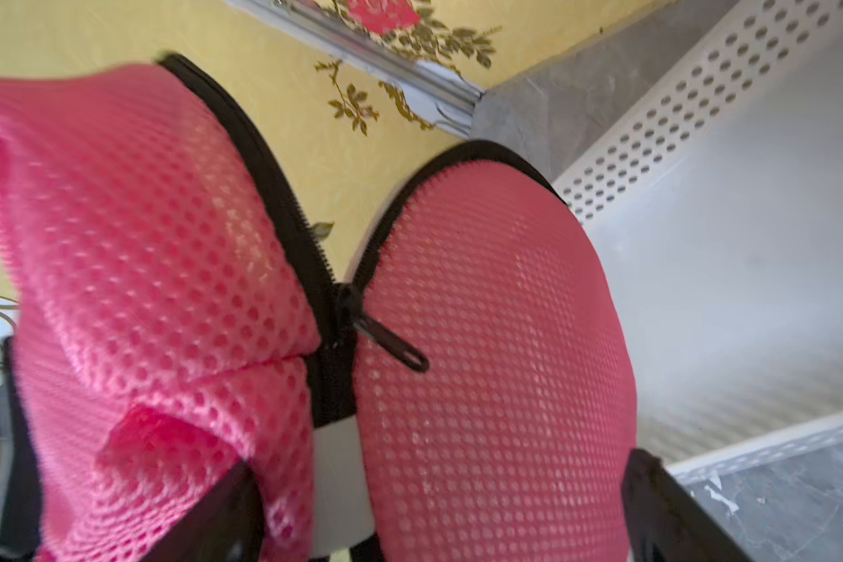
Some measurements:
required lateral move for the white basket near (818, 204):
right
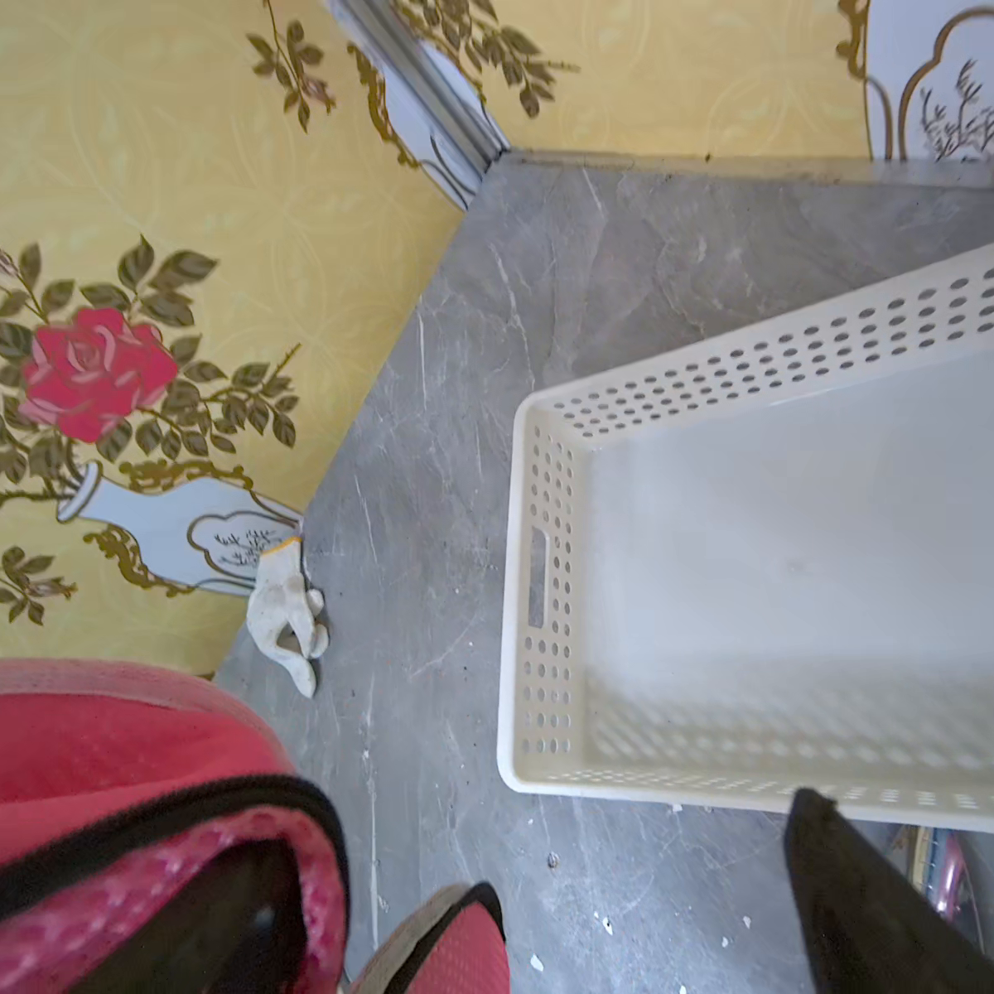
required lateral move for the white basket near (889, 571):
right
